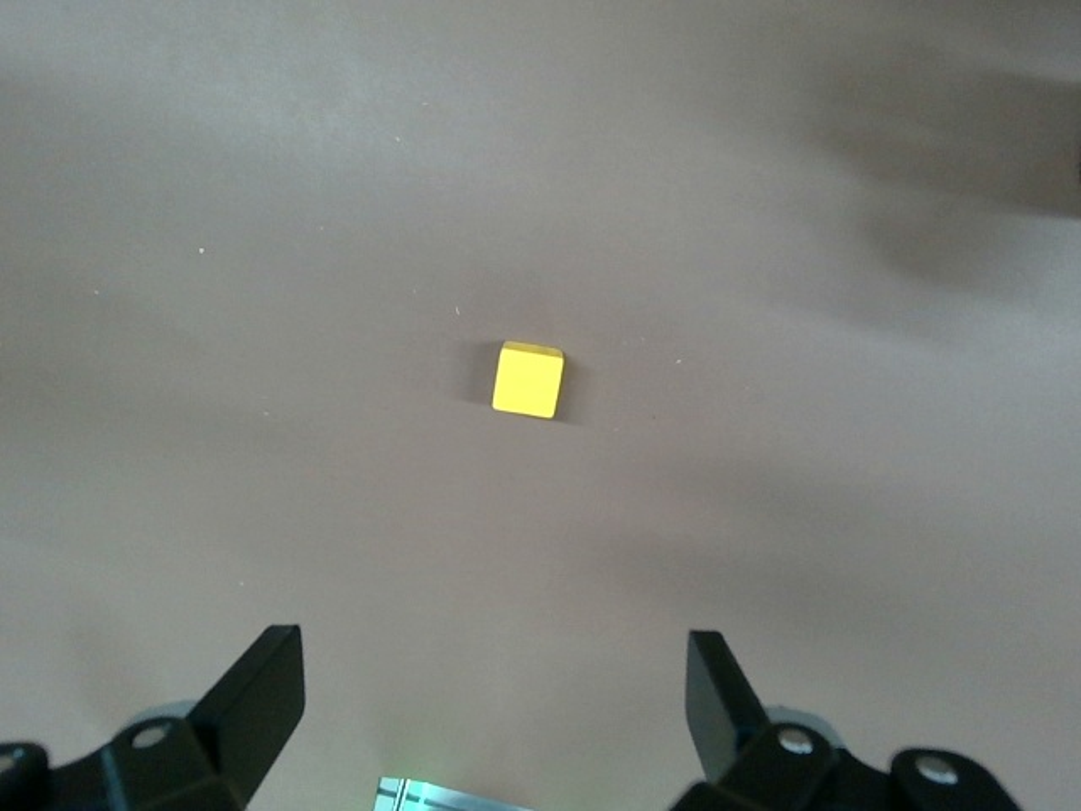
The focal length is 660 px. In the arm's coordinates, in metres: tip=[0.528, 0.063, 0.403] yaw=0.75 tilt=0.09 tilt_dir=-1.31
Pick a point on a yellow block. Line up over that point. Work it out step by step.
Yellow block: at (531, 370)
Where the gripper would land: (545, 395)
Offset right in the picture ≈ -0.011 m
Offset up in the picture ≈ 0.019 m
Picture right, in the arm's axes = (cos(yaw), sin(yaw)) = (cos(0.75), sin(0.75)) = (0.732, 0.682)
Picture up, in the arm's axes = (-sin(yaw), cos(yaw)) = (-0.682, 0.732)
Move = offset right × picture right + offset up × picture up = -0.011 × (0.732, 0.682) + 0.019 × (-0.682, 0.732) = (-0.021, 0.006) m
Target = tip + move = (0.528, 0.063) + (-0.021, 0.006) = (0.507, 0.069) m
Length of the move = √((-0.021)² + 0.006²) = 0.022 m
Lined up before the move (within 0.02 m)? 0.022 ≥ 0.02, so no
